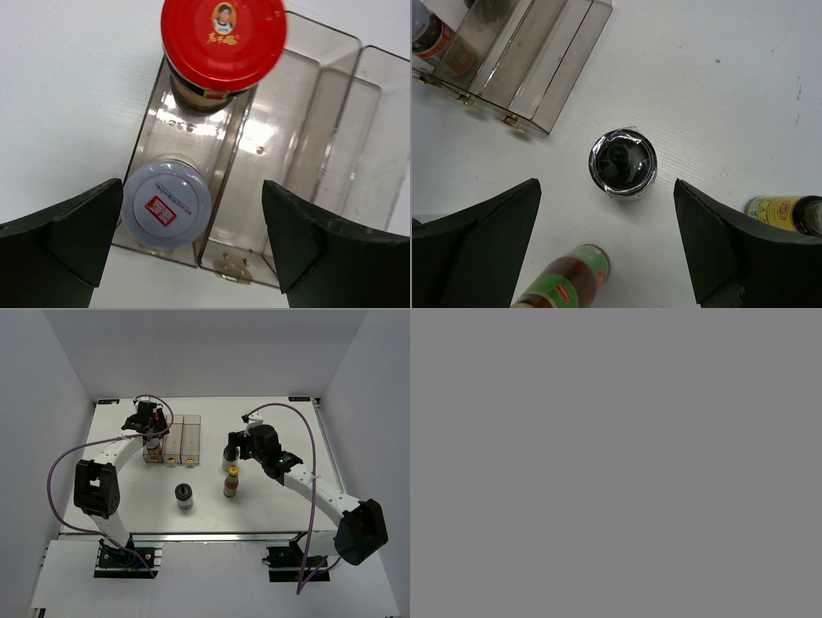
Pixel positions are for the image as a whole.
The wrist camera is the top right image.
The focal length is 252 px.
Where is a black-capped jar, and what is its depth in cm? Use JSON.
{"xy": [622, 162], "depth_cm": 19.5}
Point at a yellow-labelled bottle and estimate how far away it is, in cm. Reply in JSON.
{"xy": [787, 213], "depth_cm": 21.3}
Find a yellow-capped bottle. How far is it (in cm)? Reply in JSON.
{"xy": [566, 282], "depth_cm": 19.0}
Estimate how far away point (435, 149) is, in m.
0.373
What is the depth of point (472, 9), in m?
0.409
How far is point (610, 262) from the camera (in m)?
0.311
